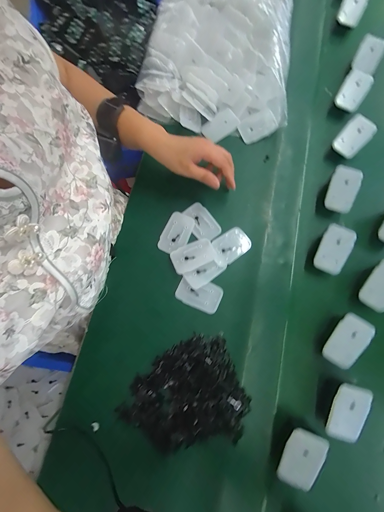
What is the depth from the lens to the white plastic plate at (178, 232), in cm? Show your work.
Opposite edges: (186, 215), (166, 253)
Physical size parallel to the image plane: about 7.2 cm
Size in the image = sqrt((186 - 166)^2 + (253 - 215)^2) = 43 px
Focal length: about 220 px
Depth = focal length * physical size / size in the image = 220 * 7.2 / 43 = 36.8 cm
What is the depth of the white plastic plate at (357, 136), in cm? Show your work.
Opposite edges: (368, 119), (339, 155)
Physical size parallel to the image plane: about 8.3 cm
Size in the image = sqrt((368 - 339)^2 + (155 - 119)^2) = 46 px
Depth = focal length * physical size / size in the image = 220 * 8.3 / 46 = 39.7 cm
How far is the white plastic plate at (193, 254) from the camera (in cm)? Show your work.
Opposite edges: (172, 265), (213, 247)
Physical size parallel to the image plane: about 7.2 cm
Size in the image = sqrt((213 - 172)^2 + (265 - 247)^2) = 45 px
Depth = focal length * physical size / size in the image = 220 * 7.2 / 45 = 35.2 cm
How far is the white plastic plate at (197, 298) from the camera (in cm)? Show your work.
Opposite edges: (178, 285), (219, 303)
Physical size parallel to the image plane: about 7.2 cm
Size in the image = sqrt((219 - 178)^2 + (303 - 285)^2) = 45 px
Depth = focal length * physical size / size in the image = 220 * 7.2 / 45 = 35.2 cm
